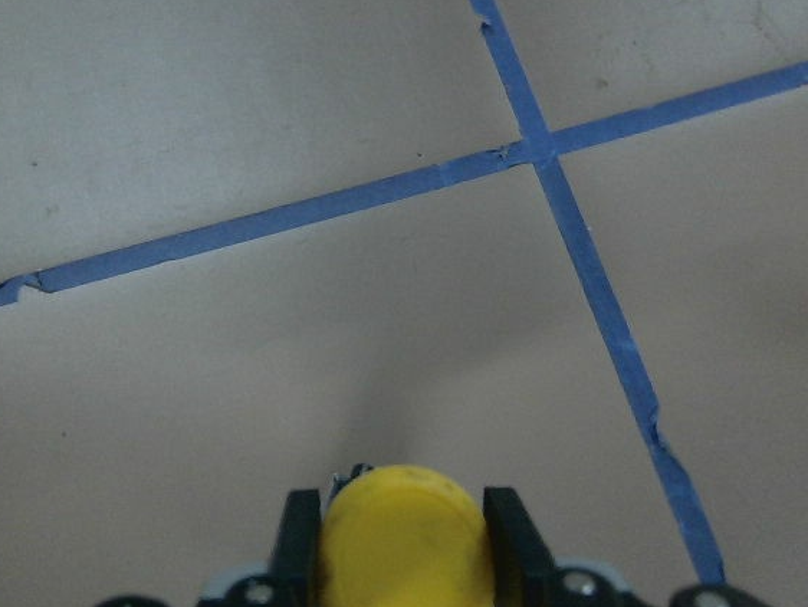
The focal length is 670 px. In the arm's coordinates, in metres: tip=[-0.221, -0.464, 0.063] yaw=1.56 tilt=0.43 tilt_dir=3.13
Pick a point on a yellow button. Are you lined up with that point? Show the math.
Yellow button: pixel (403, 542)
Where the gripper would land: (400, 533)
Offset right in the picture: about 0.000 m
Offset up in the picture: about -0.001 m
Picture right, in the arm's axes = (cos(yaw), sin(yaw)) = (cos(1.56), sin(1.56)) = (0.011, 1.000)
Picture up, in the arm's axes = (-sin(yaw), cos(yaw)) = (-1.000, 0.011)
Move = offset right * picture right + offset up * picture up = 0.000 * (0.011, 1.000) + (-0.001) * (-1.000, 0.011) = (0.001, 0.000) m
Goal = tip + move = (-0.221, -0.464) + (0.001, 0.000) = (-0.220, -0.464) m
Length of the move = sqrt(0.001^2 + 0.000^2) = 0.001 m
Lined up (within 0.02 m)? 0.001 < 0.02, so yes
